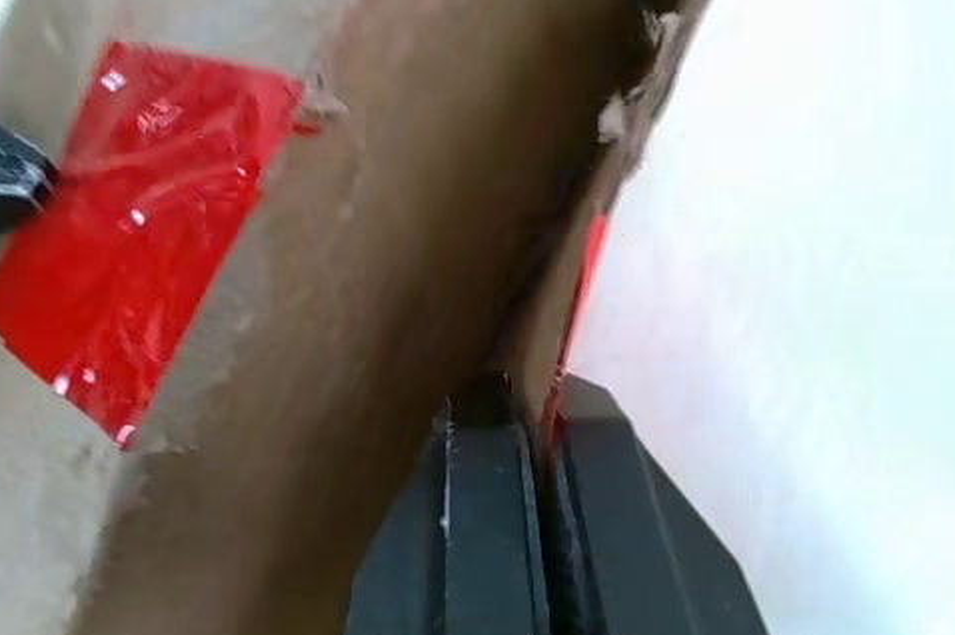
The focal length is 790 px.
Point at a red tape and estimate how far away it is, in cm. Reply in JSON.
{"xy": [96, 288], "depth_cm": 9.1}
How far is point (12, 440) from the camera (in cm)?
9.3
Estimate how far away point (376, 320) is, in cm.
9.4
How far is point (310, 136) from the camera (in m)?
0.083
